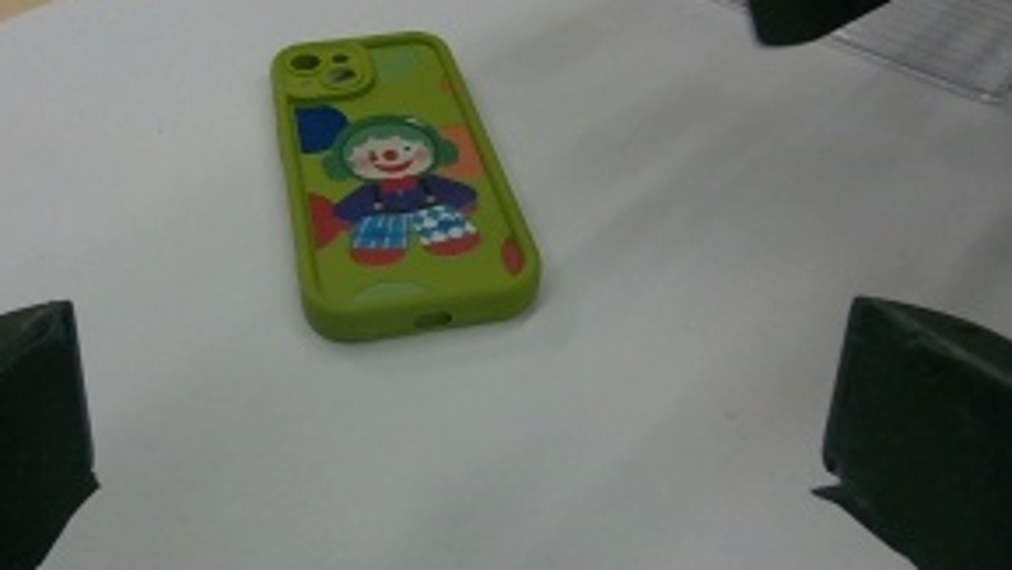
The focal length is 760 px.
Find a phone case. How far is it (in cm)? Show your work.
Position in the image: (418, 260)
Endpoints: (287, 198), (499, 169)
Size in pixels = sqrt((499 - 287)**2 + (198 - 169)**2) = 214 px
Physical size ~ 7.5 cm
Distance = focal length * physical size / size in pixels = 760 * 7.5 / 214 = 26.6 cm
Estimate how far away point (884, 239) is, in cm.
26.4
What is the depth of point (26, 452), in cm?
7.4
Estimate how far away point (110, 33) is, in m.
0.356
